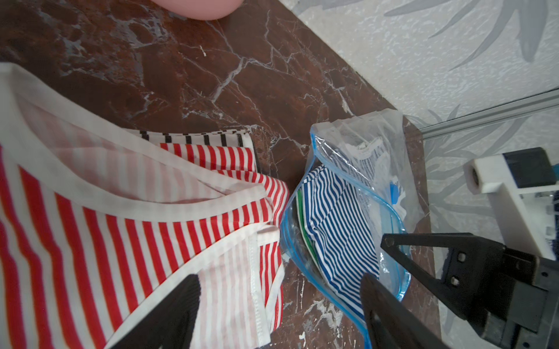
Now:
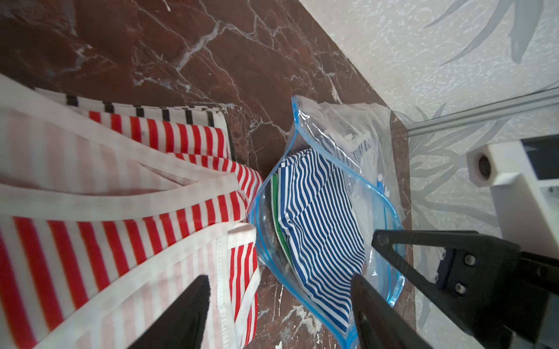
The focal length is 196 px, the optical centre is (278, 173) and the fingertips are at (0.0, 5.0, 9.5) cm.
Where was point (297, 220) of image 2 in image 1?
[320, 227]
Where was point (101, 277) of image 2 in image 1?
[173, 262]
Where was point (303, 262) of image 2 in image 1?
[327, 263]
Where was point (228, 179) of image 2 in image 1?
[258, 189]
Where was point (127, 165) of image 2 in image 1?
[190, 182]
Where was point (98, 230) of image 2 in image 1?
[170, 228]
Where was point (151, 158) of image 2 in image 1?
[204, 175]
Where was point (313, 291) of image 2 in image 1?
[337, 288]
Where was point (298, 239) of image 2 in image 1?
[323, 243]
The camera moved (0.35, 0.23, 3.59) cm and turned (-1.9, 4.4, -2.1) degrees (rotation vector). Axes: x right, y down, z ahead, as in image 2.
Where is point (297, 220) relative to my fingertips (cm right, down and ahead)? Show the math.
Same point in image 1: (320, 227)
Lens distortion: small
Corrected for the turn = (320, 227) rotated by (1.9, -4.4, 2.1) degrees = (302, 221)
Shift in x = 302 - 297 = 5 px, too small to triangulate
Estimated depth: about 25.3 cm
Right of the camera: about 2.4 cm
Down from the camera: about 5.7 cm
Offset = (right, down, depth) - fingertips = (2.4, 5.7, 25.3) - (0.0, 5.0, 9.5) = (2.4, 0.7, 15.8) cm
Between the fingers? no
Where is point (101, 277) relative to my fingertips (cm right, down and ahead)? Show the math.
Same point in image 1: (173, 262)
Lens distortion: small
Corrected for the turn = (173, 262) rotated by (1.9, -4.4, 2.1) degrees = (151, 254)
Shift in x = 151 - 101 = 50 px
Pixels from centre = 151 - 278 = -127 px
Depth = (focal length * move right - pixels from centre * move ahead) / shift = (196 * 0.35 - (-127) * 3.59) / 50 = (68.6 - (-455.93)) / 50 = 524.53 / 50 = 10.5 cm
Right of the camera: about -9.5 cm
Down from the camera: about 5.2 cm
Offset = (right, down, depth) - fingertips = (-9.5, 5.2, 10.5) - (0.0, 5.0, 9.5) = (-9.5, 0.2, 1.0) cm
Between the fingers? no
